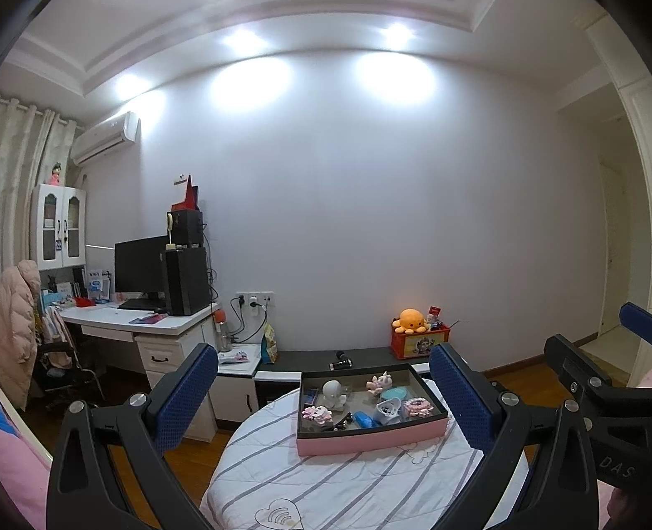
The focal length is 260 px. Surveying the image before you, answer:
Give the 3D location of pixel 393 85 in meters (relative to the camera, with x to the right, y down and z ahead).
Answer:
(0.481, -1.269, 1.434)

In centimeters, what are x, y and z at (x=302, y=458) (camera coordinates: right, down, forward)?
(-3.9, 33.7, 35.2)

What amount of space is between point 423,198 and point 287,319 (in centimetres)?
114.0

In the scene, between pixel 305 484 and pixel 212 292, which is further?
pixel 212 292

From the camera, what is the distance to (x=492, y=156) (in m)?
1.472

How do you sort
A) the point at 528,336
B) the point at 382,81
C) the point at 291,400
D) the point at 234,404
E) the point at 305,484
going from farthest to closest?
the point at 528,336
the point at 382,81
the point at 234,404
the point at 291,400
the point at 305,484

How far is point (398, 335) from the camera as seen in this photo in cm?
140.3

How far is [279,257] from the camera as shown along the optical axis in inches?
60.15

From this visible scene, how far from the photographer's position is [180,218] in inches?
48.70

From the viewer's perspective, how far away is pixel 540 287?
1541 mm

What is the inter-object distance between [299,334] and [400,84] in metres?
1.860

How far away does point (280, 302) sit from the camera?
5.080 feet

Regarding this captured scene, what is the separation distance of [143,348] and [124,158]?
1583mm

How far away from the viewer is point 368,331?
1.562m

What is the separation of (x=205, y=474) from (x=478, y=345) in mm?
1922

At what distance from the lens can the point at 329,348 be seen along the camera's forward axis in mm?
1570

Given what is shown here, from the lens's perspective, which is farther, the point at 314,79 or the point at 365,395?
the point at 314,79

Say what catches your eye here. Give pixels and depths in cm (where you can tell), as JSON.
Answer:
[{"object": "pink tray", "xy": [369, 442], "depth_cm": 36.5}, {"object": "office chair", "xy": [62, 371]}, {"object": "pink animal toy", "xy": [379, 382], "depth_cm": 54.9}, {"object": "white desk", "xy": [99, 316]}, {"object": "striped white cloth", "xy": [348, 491]}]
